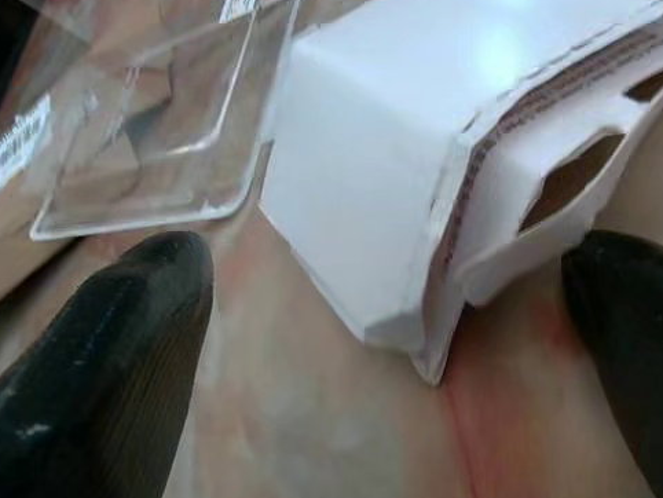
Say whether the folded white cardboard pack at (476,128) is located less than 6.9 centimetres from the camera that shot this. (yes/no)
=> No
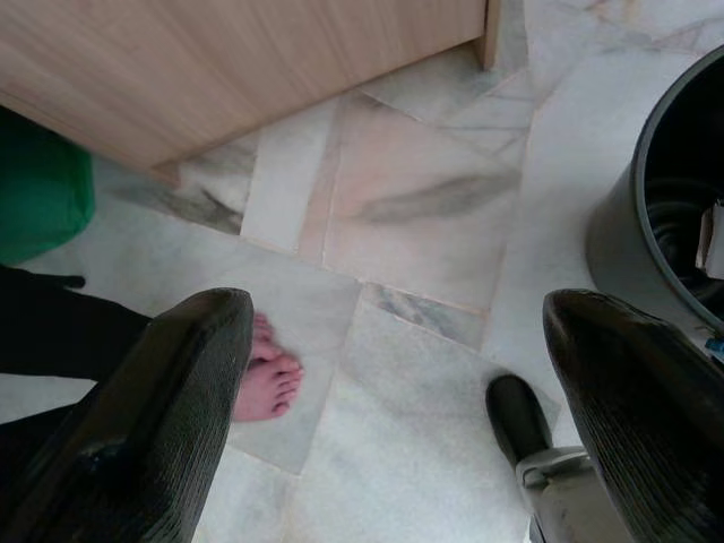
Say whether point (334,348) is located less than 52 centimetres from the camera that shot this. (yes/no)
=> No
